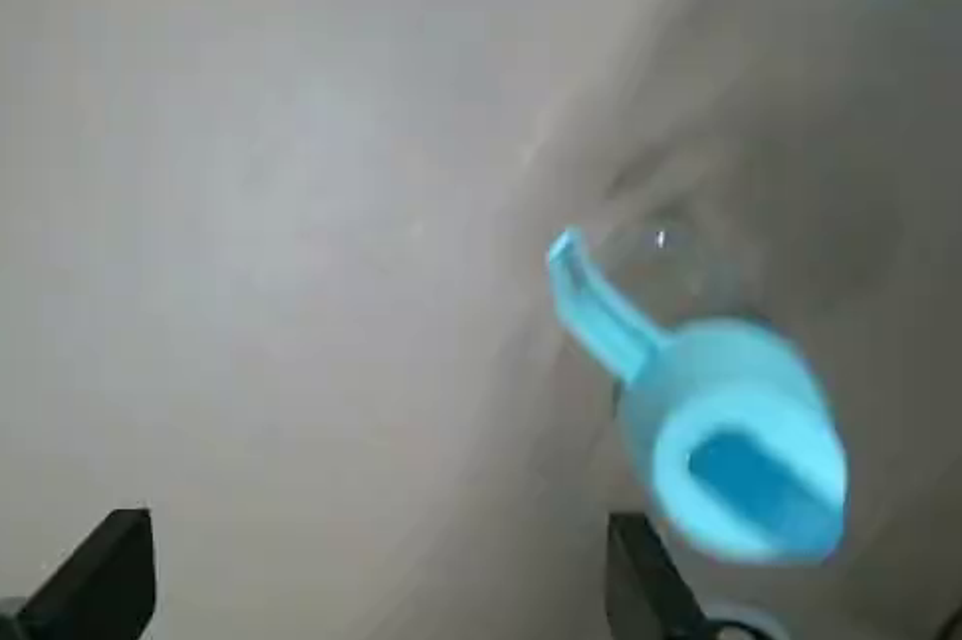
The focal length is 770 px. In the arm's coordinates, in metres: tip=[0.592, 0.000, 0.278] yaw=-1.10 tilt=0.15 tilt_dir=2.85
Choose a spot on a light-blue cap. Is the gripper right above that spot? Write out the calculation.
Light-blue cap: at (728, 458)
Spot straight below the gripper: (473, 247)
Error right in the image ≈ 0.096 m
Error up in the image ≈ -0.034 m
Image right, in the arm's axes = (cos(yaw), sin(yaw)) = (cos(-1.10), sin(-1.10)) = (0.454, -0.891)
Image up, in the arm's axes = (-sin(yaw), cos(yaw)) = (0.891, 0.454)
Move = error right × image right + error up × image up = 0.096 × (0.454, -0.891) + (-0.034) × (0.891, 0.454) = (0.013, -0.101) m
New position = tip + move = (0.592, 0.000) + (0.013, -0.101) = (0.605, -0.101) m
Length of the move = √(0.013² + (-0.101)²) = 0.102 m
Lined up (within 0.02 m)? 0.102 ≥ 0.02, so no
